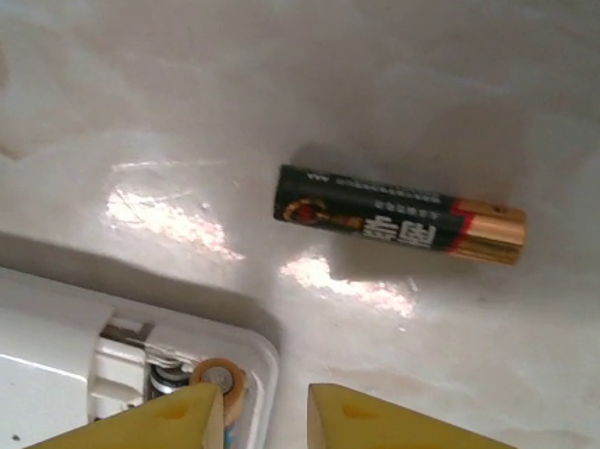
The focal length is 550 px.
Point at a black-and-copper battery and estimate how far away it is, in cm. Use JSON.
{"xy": [343, 204], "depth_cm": 9.3}
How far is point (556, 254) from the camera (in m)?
0.10
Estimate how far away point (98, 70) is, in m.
0.10
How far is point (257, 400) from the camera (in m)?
0.12
